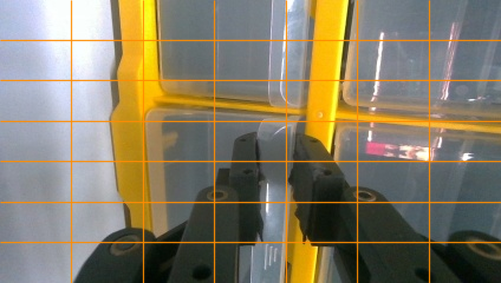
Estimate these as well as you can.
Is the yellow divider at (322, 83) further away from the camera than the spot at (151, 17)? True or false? false
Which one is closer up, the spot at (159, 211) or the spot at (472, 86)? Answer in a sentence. The spot at (472, 86) is closer.
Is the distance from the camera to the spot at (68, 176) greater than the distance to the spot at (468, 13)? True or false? true
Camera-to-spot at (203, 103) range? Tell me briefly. 13.2 centimetres.
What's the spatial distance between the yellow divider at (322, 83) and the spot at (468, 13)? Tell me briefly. approx 5.4 centimetres
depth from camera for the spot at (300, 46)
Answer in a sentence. I'd say 10.3 centimetres.
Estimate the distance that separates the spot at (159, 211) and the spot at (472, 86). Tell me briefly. Approximately 16.1 centimetres.
